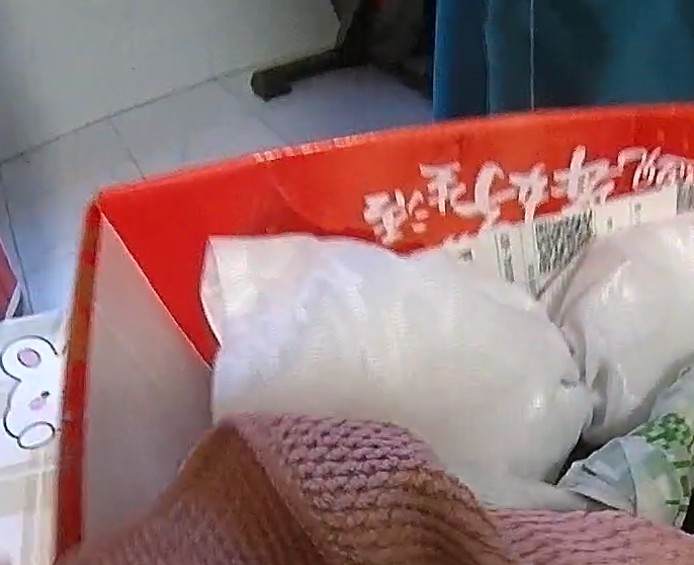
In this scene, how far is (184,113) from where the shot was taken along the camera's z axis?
6.004 feet

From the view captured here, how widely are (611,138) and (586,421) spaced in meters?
0.109

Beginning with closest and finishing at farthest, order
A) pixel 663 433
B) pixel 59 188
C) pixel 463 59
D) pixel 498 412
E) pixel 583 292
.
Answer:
pixel 663 433
pixel 498 412
pixel 583 292
pixel 463 59
pixel 59 188

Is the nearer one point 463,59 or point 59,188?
point 463,59

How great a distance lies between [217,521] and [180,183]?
0.476ft

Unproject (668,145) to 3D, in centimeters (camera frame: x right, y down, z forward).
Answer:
(12.1, -5.7, 27.2)

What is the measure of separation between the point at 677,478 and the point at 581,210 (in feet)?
0.428

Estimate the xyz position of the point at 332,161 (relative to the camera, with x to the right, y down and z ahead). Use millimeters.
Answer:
(-6, -41, 256)

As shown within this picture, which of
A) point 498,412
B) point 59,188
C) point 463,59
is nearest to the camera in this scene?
point 498,412

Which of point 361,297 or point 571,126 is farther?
point 571,126

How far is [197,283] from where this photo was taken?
0.885 ft

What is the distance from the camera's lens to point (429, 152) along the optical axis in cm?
26.1

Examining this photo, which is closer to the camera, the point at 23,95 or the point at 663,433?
the point at 663,433

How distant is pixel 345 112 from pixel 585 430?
61.43 inches

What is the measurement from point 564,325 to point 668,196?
8.7cm

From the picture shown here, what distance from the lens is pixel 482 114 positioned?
439 millimetres

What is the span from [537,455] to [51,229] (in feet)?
4.881

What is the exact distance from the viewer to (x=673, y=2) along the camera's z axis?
1.290 ft

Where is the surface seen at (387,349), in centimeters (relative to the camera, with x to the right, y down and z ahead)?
(1.1, 1.9, 21.0)

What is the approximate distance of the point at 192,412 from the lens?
0.250 meters

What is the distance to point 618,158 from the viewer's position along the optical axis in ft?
0.893

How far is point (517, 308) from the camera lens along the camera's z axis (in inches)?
9.20

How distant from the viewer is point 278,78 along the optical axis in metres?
1.808
